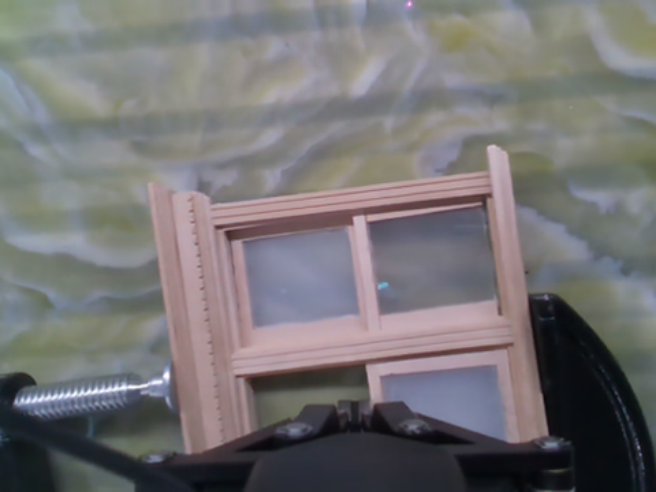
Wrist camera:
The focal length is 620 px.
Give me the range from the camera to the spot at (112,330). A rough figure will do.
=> 287 mm
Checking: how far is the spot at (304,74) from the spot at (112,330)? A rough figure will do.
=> 143 mm
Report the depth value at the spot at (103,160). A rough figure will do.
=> 286 mm
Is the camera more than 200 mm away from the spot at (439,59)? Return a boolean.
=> true
